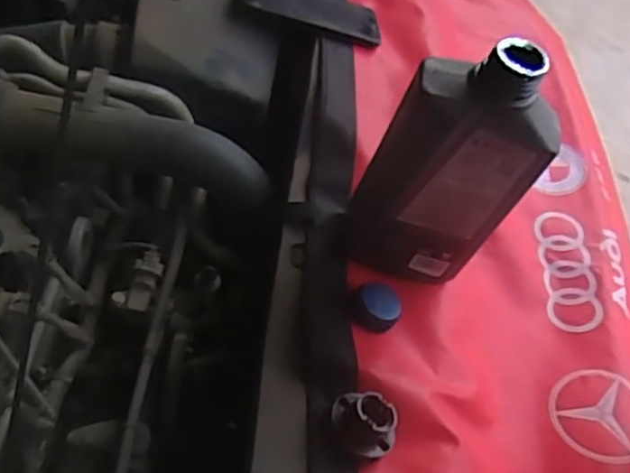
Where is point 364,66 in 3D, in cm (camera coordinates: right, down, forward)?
(5.1, -18.7, 74.8)

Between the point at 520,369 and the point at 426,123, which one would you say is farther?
the point at 520,369

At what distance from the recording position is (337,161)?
672 millimetres

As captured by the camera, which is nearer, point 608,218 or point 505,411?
point 505,411

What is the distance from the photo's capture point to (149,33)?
668mm

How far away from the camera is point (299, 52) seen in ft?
2.386

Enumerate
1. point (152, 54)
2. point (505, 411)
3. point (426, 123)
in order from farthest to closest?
point (152, 54) → point (505, 411) → point (426, 123)

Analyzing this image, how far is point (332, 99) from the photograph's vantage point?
71.1cm

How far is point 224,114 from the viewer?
2.357ft

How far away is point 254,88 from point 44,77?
21.7cm

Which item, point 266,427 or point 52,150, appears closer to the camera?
point 266,427

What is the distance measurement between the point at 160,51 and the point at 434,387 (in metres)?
0.424

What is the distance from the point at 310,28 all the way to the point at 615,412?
1.605ft

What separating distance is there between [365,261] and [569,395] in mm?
221

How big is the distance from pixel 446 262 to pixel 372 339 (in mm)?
103

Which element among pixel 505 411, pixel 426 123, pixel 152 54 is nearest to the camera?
pixel 426 123

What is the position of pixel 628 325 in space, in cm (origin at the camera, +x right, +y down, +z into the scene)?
(29.5, 8.6, 67.1)

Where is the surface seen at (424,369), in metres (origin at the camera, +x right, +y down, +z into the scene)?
(0.091, 0.113, 0.565)

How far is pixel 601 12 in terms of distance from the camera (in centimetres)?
57.9

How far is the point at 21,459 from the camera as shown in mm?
493

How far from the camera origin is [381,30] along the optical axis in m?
0.804

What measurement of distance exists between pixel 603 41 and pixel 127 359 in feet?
1.656

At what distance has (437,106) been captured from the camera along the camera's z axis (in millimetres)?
466
